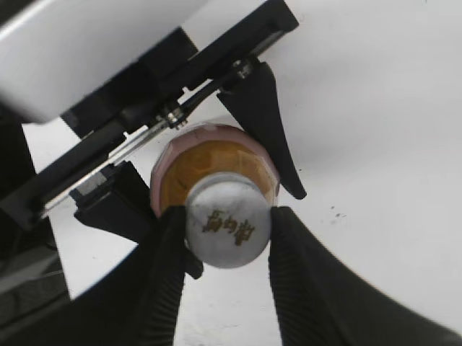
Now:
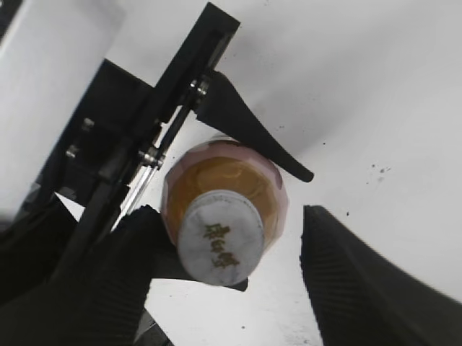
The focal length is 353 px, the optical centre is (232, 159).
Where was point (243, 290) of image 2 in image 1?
[196, 278]
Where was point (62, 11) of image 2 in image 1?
out of view
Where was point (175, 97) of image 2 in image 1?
[213, 69]
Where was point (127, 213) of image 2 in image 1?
[114, 162]
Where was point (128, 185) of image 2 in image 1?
[126, 135]
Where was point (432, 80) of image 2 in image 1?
[409, 151]
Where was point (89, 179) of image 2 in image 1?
[105, 114]
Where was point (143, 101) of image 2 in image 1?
[186, 59]
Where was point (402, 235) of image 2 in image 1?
hidden
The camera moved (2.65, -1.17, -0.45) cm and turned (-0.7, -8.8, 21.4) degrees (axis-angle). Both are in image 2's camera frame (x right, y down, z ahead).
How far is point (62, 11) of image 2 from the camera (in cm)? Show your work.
Same point in image 1: out of view, so can't triangulate
Depth by eye ≈ 8.1 cm
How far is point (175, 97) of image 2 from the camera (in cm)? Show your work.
Same point in image 1: (213, 69)
Lens distortion: small
With the camera's turn undone = (213, 69) rotated by (0.7, 8.8, -21.4) degrees = (234, 68)
Shift in x = 234 - 175 = 59 px
Pixels from centre = 234 - 232 = 2 px
Depth = (focal length · move right - pixels from centre · move ahead) / shift = (353 · 2.65 - 2 · (-0.45)) / 59 = (935.45 - (-0.9)) / 59 = 936.35 / 59 = 15.9 cm
